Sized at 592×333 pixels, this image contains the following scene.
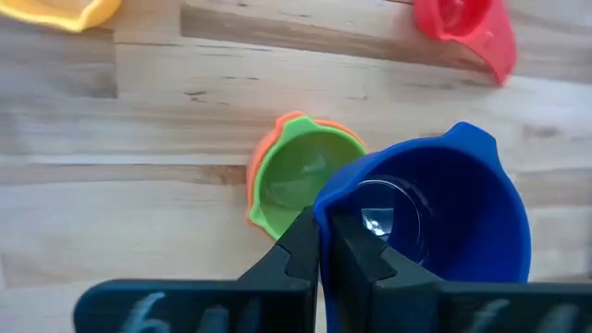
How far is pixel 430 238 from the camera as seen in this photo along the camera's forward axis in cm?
13.4

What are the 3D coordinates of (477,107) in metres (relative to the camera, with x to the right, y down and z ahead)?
(0.168, -0.057, 0.277)

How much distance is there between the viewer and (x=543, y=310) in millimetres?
36

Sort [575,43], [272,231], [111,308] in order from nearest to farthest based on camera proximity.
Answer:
1. [111,308]
2. [272,231]
3. [575,43]

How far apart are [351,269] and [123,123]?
0.639 feet

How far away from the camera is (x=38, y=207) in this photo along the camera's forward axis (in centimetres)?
20.1

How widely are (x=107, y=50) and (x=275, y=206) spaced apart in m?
0.152

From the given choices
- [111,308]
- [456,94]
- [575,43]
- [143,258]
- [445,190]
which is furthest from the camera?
[575,43]

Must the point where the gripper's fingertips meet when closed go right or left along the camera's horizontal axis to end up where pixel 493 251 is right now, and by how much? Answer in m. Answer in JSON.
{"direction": "right", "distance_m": 0.064}

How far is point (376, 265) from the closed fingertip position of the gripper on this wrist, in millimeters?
46

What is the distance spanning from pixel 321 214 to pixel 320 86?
0.161m

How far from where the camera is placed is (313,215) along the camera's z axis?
97 mm

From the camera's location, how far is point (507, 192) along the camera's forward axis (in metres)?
0.105

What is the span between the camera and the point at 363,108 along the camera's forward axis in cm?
24.8

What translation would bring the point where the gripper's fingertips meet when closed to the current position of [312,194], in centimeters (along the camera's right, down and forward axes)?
(0.1, 0.1, 12.5)

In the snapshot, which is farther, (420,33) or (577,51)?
(577,51)

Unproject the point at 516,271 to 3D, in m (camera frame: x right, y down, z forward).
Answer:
(0.077, 0.036, 0.105)

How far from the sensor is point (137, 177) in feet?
0.699

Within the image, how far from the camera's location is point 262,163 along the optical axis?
0.180 meters

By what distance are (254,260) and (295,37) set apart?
0.180 m

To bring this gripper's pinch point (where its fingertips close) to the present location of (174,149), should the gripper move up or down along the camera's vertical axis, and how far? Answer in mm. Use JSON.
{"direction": "up", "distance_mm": 33}

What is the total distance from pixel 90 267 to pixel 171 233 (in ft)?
0.202

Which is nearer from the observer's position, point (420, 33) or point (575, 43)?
point (420, 33)

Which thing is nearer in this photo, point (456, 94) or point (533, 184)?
point (456, 94)

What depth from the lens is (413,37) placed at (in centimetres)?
24.5

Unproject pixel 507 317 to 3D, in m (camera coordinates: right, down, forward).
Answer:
(0.026, 0.019, 0.037)

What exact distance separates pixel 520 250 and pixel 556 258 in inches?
13.77
